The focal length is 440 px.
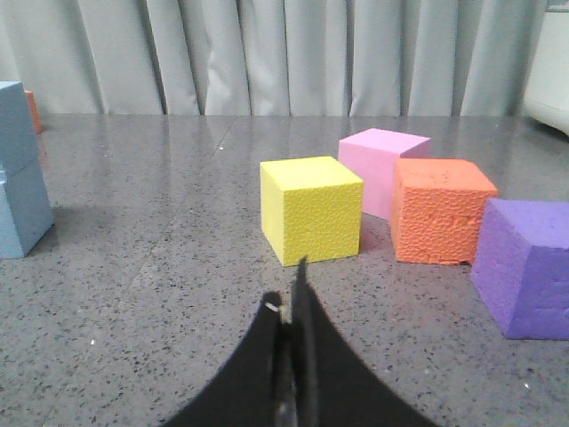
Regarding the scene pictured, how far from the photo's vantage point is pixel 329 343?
0.085 meters

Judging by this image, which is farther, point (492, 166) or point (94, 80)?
point (94, 80)

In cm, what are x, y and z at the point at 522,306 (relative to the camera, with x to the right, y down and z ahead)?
(12.9, 5.5, 23.6)

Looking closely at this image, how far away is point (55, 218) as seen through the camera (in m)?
0.389

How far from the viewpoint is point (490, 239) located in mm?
268

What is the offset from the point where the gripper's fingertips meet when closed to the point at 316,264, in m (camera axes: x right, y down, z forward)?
(0.022, 0.012, 0.200)

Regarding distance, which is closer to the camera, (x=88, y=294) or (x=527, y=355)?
(x=527, y=355)

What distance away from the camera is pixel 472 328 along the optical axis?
0.830ft

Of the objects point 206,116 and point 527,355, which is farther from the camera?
point 206,116

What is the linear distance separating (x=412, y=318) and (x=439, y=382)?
0.160 ft

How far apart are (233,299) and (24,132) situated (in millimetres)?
208

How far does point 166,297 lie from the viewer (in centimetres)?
28.2

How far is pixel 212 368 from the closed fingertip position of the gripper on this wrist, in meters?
0.128

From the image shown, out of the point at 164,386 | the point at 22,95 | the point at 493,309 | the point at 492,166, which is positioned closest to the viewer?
the point at 164,386

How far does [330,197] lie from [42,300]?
19.8cm

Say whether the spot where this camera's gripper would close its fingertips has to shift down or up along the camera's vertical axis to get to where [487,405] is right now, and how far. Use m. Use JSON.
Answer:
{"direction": "down", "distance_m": 0.062}

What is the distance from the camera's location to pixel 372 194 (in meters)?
0.386

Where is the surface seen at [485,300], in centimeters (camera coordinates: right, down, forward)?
(12.6, 6.0, 27.3)

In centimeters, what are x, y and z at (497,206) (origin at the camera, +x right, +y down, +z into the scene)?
(12.9, 0.2, 26.3)

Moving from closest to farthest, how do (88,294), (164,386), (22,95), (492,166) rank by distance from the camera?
(164,386)
(88,294)
(22,95)
(492,166)

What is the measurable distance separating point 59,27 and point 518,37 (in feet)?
2.421

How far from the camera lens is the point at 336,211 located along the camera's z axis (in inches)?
12.07

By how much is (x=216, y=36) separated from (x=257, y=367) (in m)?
0.711

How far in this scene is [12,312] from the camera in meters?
0.269

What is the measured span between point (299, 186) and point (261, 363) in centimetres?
22.0

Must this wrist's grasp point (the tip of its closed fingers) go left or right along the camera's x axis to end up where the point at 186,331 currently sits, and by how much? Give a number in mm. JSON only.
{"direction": "left", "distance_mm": 58}

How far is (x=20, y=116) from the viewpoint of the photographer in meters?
0.331
